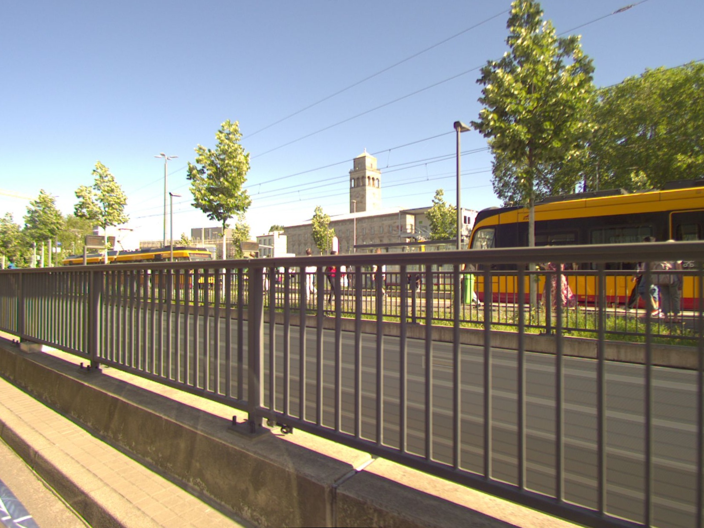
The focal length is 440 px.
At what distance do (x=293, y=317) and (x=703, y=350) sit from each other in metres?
7.54

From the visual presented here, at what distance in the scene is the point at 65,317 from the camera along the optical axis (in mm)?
4552

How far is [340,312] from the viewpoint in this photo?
32.6ft

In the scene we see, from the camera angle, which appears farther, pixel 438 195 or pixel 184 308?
pixel 438 195

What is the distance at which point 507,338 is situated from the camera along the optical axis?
7.26 m

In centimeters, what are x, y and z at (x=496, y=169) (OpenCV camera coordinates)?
(1628, -1032, 5016)

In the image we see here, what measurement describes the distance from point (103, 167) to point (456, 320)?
66.4ft

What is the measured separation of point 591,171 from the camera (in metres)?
40.3

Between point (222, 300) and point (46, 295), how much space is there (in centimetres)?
860

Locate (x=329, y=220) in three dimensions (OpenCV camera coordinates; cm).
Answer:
(-174, -316, 3295)

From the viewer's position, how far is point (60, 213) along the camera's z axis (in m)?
28.1

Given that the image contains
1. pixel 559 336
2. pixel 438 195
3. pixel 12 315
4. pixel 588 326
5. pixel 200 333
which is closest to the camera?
pixel 12 315

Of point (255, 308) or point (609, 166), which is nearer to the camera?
point (255, 308)

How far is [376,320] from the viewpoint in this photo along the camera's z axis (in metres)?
9.45

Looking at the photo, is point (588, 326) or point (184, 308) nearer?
point (588, 326)

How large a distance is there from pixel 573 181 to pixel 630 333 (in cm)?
4127

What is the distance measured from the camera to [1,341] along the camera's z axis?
6.04 meters

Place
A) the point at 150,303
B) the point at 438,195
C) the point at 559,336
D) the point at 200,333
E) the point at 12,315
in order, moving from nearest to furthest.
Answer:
the point at 12,315 < the point at 559,336 < the point at 200,333 < the point at 150,303 < the point at 438,195

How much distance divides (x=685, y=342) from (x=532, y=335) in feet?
7.33

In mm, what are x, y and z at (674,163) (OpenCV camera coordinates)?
(23249, -7051, 32625)

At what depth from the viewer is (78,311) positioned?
4235 mm

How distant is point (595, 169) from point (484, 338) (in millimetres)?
41395

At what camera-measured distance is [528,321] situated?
8128 mm
